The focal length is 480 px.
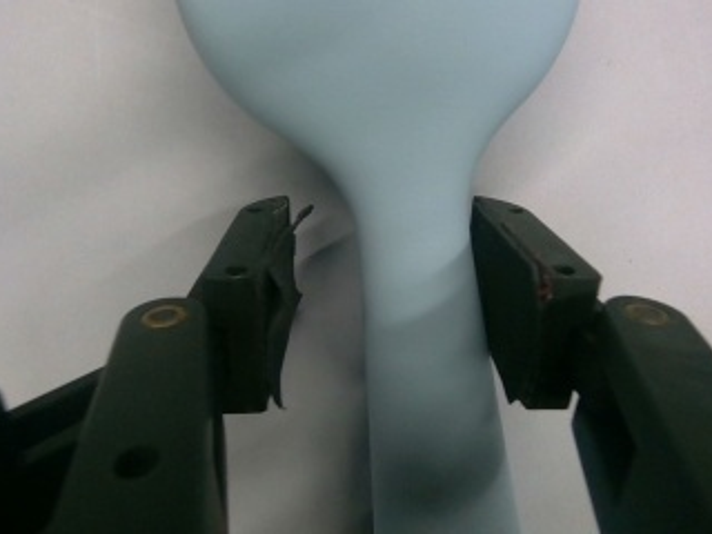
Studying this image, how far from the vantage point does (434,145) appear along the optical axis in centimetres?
8.1

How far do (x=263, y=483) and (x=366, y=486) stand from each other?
0.076 ft

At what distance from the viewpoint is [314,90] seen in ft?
0.252

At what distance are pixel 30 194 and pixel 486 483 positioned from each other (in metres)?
0.115

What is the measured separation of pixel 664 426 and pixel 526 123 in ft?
0.263

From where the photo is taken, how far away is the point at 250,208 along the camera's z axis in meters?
0.095

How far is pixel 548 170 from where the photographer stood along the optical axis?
0.112 metres

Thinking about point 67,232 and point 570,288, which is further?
point 67,232

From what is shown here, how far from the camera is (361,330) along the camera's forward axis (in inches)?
4.33

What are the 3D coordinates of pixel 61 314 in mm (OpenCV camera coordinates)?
(-67, 11, 109)

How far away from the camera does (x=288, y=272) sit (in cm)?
8.7

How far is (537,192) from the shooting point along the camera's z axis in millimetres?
112

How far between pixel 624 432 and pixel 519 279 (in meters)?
0.025

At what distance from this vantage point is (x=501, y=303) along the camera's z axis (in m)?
0.080

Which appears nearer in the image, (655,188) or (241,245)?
(241,245)

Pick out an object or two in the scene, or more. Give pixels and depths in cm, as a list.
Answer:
- handle (426, 343): 8.2 cm

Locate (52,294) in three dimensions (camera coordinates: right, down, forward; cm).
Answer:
(-6.9, 0.6, 10.9)

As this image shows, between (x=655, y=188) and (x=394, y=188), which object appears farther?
(x=655, y=188)
